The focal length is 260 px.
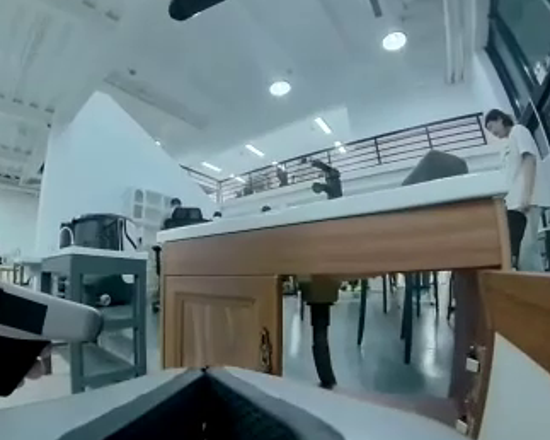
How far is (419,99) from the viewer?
5.637 metres

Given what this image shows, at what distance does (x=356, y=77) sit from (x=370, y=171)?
213.9cm

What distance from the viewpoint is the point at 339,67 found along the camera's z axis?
528.7 cm

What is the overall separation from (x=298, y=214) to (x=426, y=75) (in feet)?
23.199

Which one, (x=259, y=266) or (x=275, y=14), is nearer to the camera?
(x=259, y=266)

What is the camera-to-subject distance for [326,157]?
21.445 feet

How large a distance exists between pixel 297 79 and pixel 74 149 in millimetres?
4751

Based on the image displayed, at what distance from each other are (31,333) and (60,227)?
10.223 ft

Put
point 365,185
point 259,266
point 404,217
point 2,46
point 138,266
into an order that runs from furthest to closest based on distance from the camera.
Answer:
point 365,185
point 2,46
point 138,266
point 259,266
point 404,217

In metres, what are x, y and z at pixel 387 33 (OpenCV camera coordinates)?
(2.337, -3.580, 4.452)

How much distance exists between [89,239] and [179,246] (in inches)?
97.37

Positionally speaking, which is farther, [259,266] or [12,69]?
[12,69]

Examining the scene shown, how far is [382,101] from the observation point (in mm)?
5999

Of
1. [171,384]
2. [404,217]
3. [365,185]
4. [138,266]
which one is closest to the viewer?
[171,384]

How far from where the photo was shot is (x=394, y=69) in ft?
17.625

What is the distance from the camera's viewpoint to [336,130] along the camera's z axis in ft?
21.050

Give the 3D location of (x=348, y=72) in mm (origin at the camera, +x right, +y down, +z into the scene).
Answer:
(1726, -3238, 5432)

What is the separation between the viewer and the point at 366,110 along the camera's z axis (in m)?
6.145

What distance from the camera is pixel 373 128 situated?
602.0 cm

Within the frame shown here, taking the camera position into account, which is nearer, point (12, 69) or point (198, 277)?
point (198, 277)

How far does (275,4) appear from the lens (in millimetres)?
3657

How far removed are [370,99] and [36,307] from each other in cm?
715.9

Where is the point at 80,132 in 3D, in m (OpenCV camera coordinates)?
(-2.624, -1.303, 2.826)
